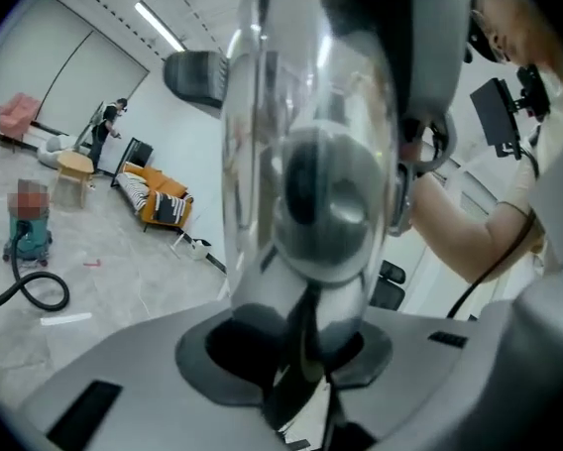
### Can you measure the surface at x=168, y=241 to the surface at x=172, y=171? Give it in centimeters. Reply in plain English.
Going straight from the surface at x=168, y=241 to the surface at x=172, y=171 covers 146.3 centimeters.

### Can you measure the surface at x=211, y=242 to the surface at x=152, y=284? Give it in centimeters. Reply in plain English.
Going straight from the surface at x=211, y=242 to the surface at x=152, y=284 covers 104.7 centimeters.

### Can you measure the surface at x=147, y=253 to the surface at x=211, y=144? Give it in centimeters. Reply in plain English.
Going straight from the surface at x=147, y=253 to the surface at x=211, y=144 covers 193.2 centimeters.

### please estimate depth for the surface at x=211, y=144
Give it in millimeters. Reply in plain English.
The camera is separated from the surface at x=211, y=144 by 2194 millimeters.

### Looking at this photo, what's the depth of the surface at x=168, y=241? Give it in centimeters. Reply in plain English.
Seen from the camera, the surface at x=168, y=241 lies at a depth of 175.0 centimeters.

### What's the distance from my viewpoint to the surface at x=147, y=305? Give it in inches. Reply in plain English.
The depth of the surface at x=147, y=305 is 30.0 inches.

